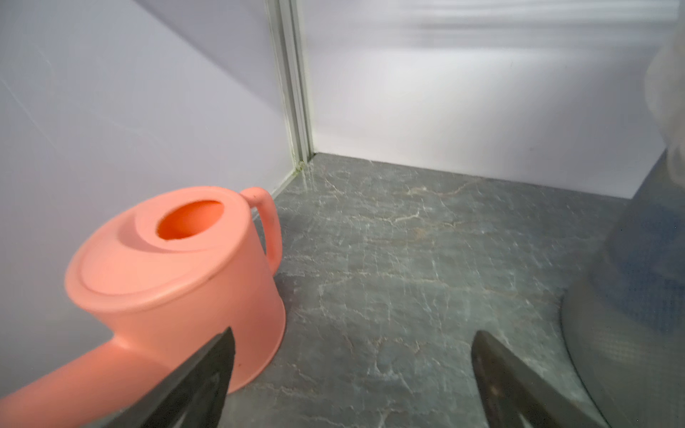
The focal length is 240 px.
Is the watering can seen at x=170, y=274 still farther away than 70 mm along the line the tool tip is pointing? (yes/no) No.
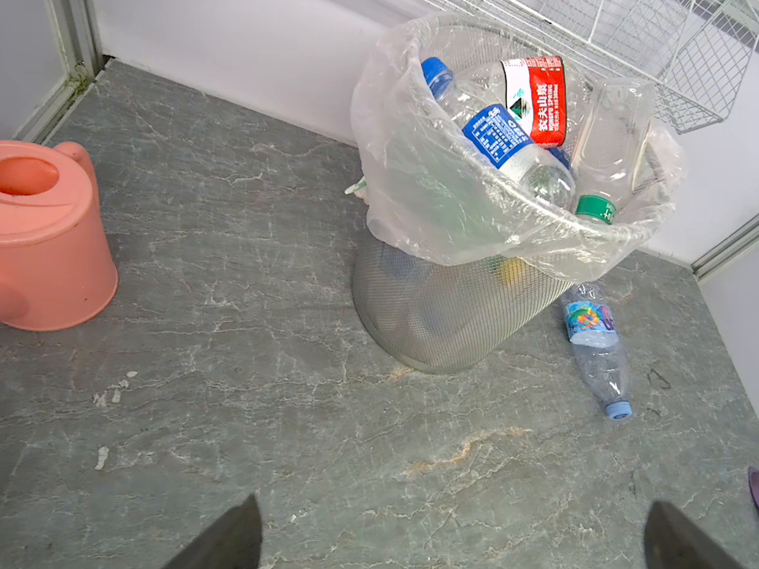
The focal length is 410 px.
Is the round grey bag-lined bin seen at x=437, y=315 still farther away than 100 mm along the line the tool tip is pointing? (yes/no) Yes.
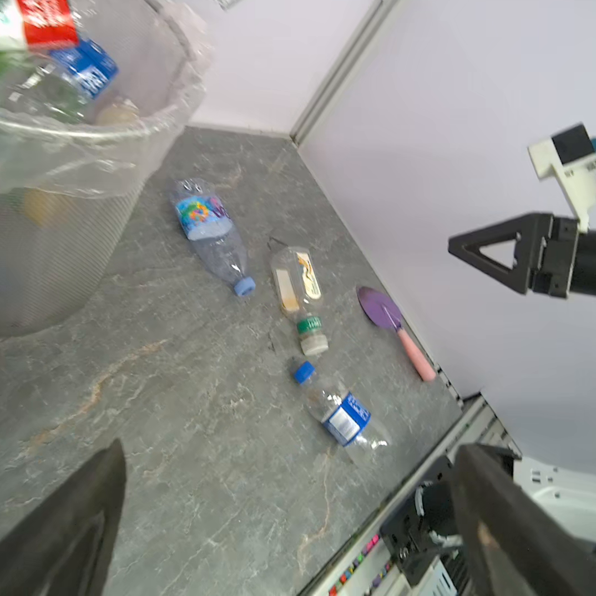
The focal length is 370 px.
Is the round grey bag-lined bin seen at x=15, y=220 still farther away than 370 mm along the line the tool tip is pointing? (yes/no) No.
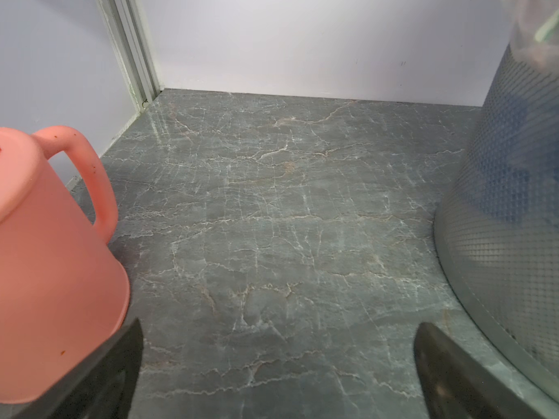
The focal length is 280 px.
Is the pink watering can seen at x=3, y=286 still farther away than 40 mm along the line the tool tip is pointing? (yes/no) No.
